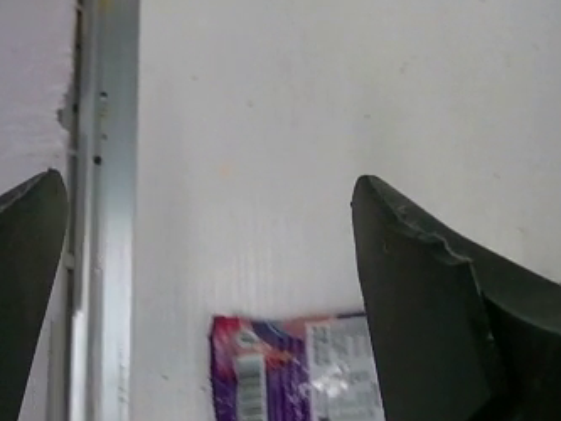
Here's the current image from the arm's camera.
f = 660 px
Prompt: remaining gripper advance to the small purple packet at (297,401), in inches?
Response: about 0.3 inches

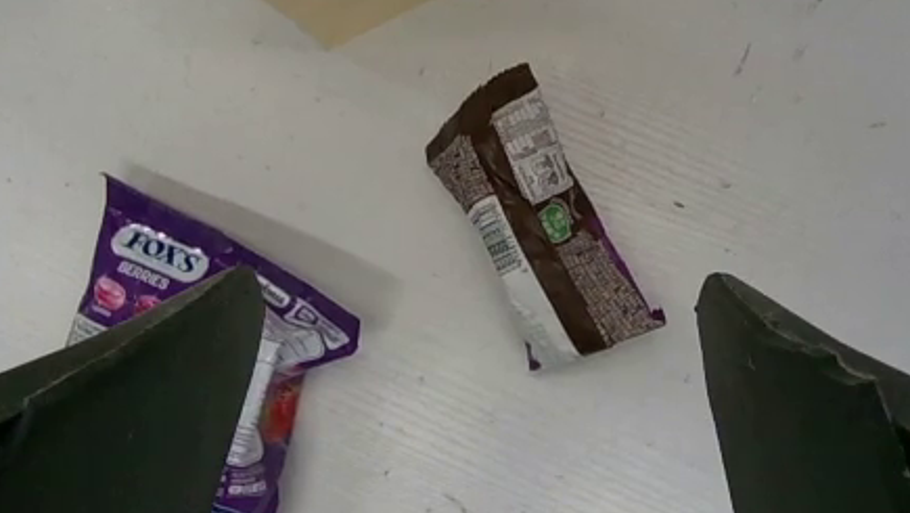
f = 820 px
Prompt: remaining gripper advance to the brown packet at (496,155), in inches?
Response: about 5.5 inches

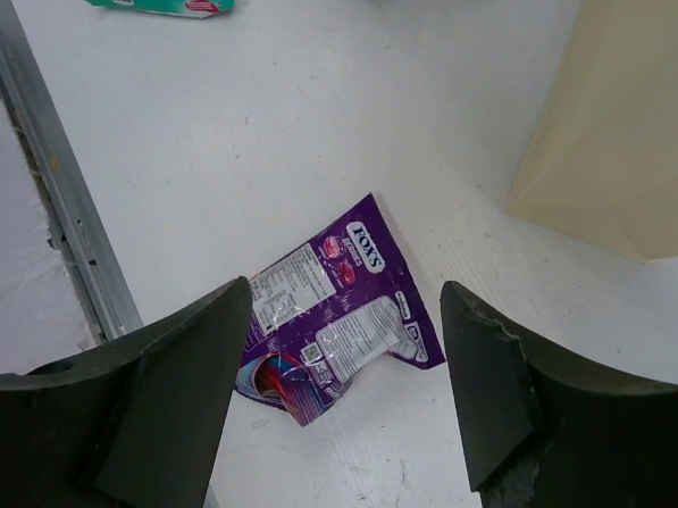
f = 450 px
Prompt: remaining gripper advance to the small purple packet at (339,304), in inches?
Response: about 3.4 inches

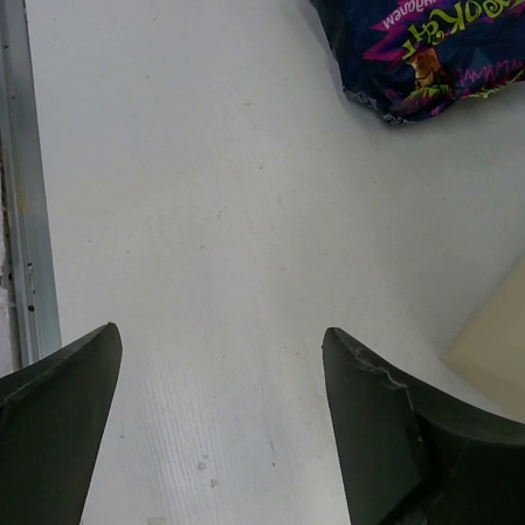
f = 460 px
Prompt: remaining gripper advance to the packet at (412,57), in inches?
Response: about 11.3 inches

